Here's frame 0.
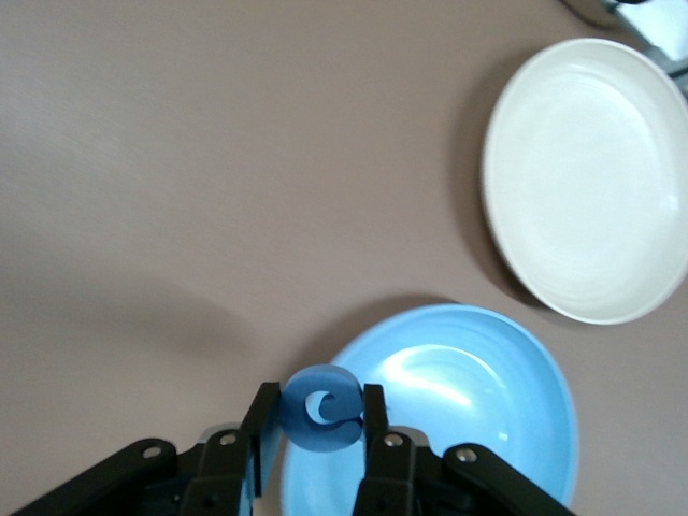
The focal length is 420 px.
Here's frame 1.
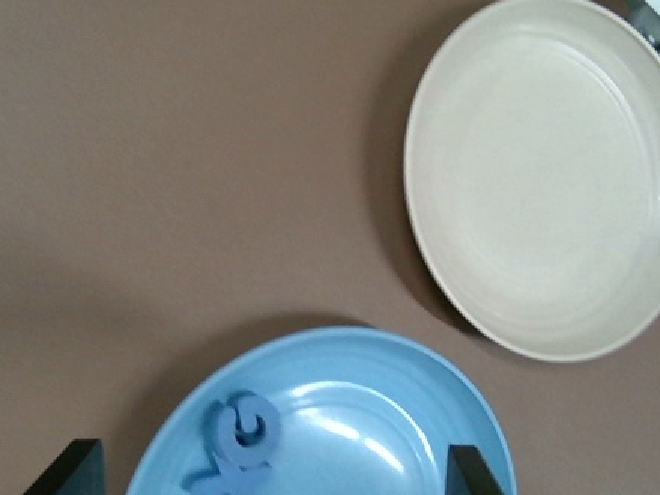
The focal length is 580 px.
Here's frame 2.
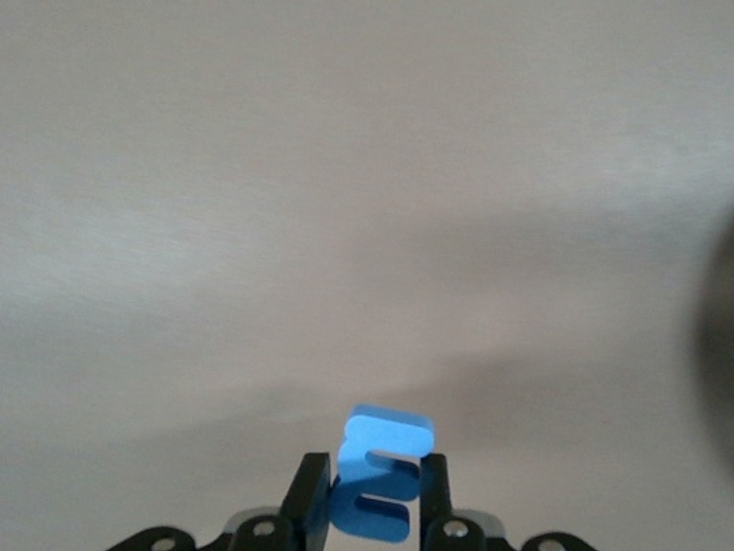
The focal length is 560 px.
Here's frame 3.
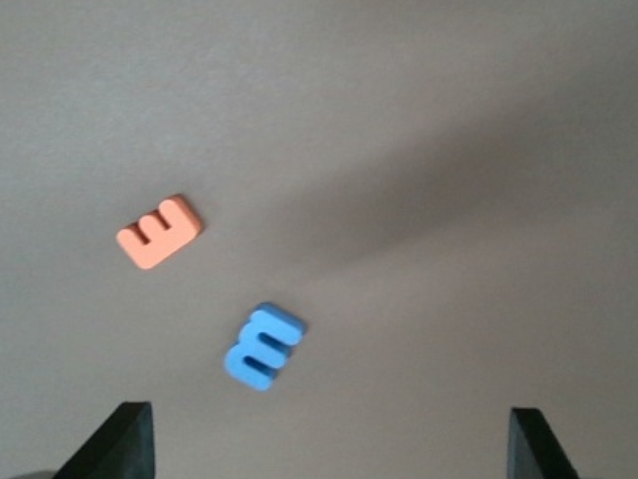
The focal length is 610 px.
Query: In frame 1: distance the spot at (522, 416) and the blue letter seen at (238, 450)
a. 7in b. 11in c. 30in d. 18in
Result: a.
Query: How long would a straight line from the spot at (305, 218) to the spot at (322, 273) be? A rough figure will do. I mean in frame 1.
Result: 1in.
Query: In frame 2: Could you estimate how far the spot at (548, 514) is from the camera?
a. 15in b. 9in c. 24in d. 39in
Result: b.
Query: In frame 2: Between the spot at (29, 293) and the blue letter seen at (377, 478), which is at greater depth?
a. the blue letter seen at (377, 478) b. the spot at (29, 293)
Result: b.
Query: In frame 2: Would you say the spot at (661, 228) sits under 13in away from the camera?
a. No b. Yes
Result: b.
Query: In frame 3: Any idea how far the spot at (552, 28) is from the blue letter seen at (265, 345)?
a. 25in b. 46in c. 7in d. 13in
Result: c.
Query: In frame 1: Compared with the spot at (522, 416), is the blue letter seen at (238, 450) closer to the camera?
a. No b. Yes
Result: b.
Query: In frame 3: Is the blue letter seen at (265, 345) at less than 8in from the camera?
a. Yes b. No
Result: b.
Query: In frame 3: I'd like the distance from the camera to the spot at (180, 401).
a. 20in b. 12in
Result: b.
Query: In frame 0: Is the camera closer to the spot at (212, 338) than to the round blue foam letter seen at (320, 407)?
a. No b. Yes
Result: a.
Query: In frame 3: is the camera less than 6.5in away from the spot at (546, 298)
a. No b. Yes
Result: a.
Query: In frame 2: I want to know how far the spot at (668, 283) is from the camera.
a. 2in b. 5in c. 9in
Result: c.
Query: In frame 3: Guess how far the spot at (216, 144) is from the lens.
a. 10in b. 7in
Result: a.
